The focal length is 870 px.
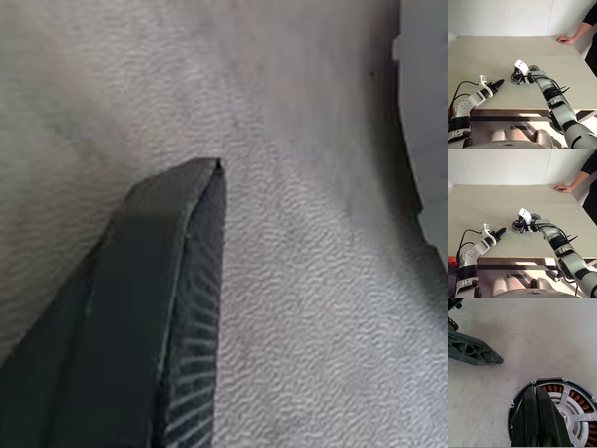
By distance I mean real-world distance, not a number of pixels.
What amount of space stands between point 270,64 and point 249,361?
0.047 m

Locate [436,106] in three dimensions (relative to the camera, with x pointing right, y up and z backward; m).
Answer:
(0.039, 0.022, -0.154)

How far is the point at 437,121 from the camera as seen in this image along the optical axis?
0.154 metres

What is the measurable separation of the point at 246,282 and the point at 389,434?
0.038m

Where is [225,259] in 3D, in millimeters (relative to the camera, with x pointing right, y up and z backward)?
(0, -4, -114)

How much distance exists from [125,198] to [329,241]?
0.045 m

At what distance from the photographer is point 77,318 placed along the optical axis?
3.17 inches

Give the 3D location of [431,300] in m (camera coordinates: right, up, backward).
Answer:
(0.038, -0.014, -0.159)

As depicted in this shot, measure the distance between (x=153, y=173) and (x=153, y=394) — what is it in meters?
0.039

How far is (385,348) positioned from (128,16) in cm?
6.8

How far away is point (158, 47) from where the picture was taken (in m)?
0.113

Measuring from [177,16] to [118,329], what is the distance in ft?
0.182

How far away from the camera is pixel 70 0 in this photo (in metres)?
0.102

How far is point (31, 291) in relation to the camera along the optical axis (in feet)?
0.292

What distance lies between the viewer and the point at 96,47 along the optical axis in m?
0.104

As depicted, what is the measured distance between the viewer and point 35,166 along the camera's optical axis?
93mm

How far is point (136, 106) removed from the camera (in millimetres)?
107

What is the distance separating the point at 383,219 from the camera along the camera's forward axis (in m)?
0.154
